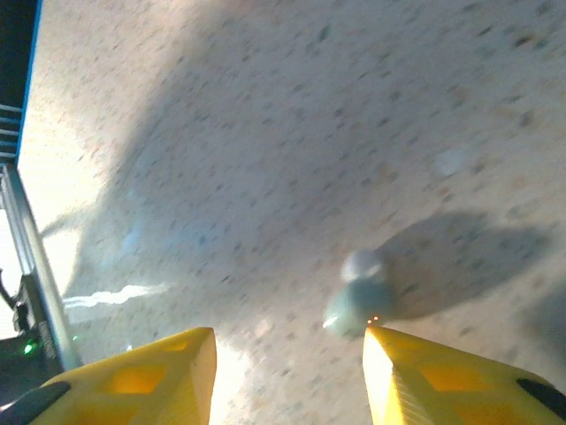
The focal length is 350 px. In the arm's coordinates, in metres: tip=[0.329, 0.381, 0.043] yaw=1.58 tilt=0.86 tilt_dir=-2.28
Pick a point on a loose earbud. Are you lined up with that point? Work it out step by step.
Loose earbud: at (355, 302)
Going straight down, the gripper lands at: (347, 323)
Offset right in the picture ≈ 0.003 m
Offset up in the picture ≈ 0.008 m
Picture right, in the arm's axes = (cos(yaw), sin(yaw)) = (cos(1.58), sin(1.58)) = (-0.009, 1.000)
Picture up, in the arm's axes = (-sin(yaw), cos(yaw)) = (-1.000, -0.009)
Move = offset right × picture right + offset up × picture up = 0.003 × (-0.009, 1.000) + 0.008 × (-1.000, -0.009) = (-0.008, 0.003) m
Goal = tip + move = (0.329, 0.381) + (-0.008, 0.003) = (0.321, 0.384) m
Length of the move = √((-0.008)² + 0.003²) = 0.009 m
Lined up (within 0.02 m)? 0.009 < 0.02, so yes
